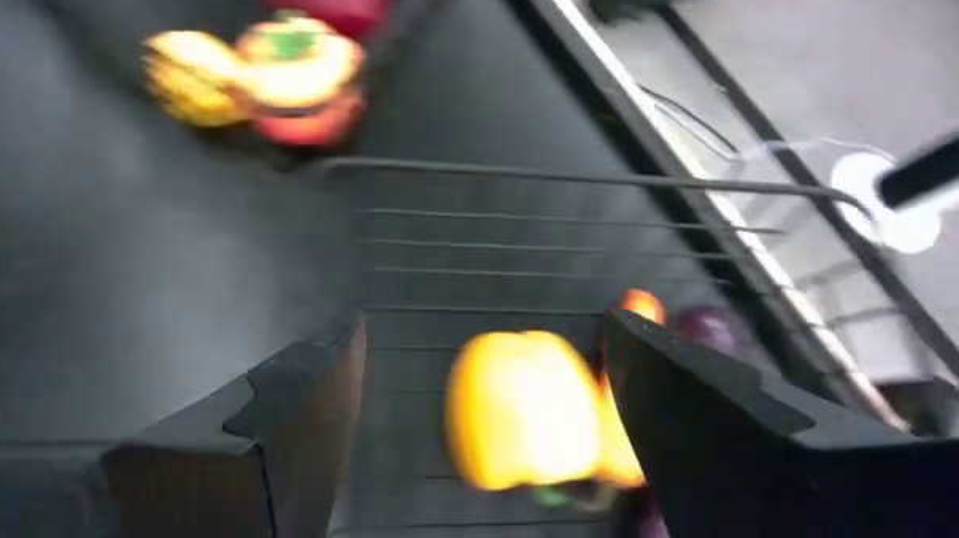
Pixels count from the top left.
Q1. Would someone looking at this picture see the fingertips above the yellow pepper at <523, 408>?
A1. Yes.

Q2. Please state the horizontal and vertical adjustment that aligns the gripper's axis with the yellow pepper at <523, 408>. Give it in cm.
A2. 2.6 cm to the right; 10.7 cm down.

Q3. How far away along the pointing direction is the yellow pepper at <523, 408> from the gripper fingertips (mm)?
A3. 117 mm.

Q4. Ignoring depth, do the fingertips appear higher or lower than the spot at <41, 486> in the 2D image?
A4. Higher.

